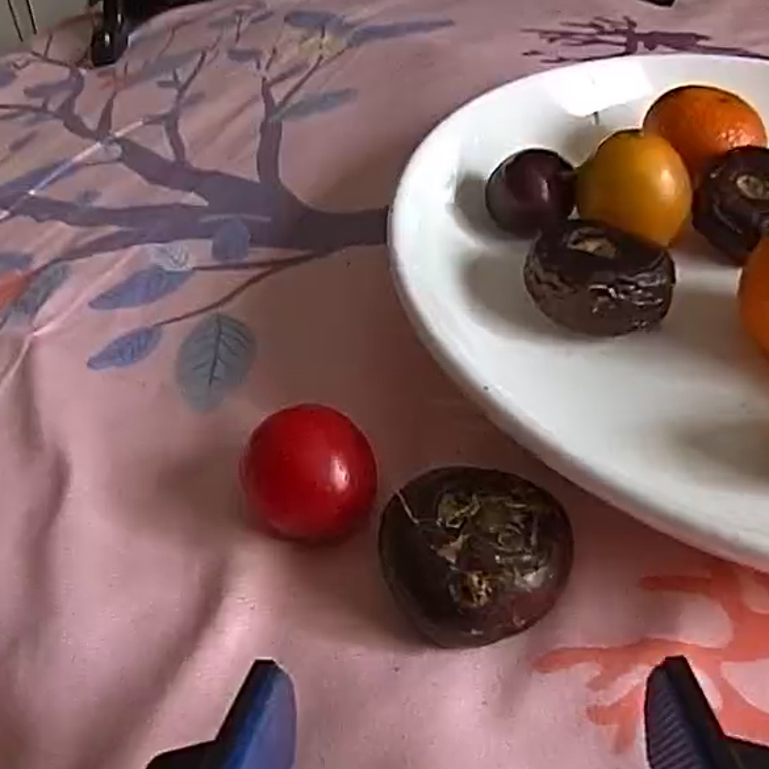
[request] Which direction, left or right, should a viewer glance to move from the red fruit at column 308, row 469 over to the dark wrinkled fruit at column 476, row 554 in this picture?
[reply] right
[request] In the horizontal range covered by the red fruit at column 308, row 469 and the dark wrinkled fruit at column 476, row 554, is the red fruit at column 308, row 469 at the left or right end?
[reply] left
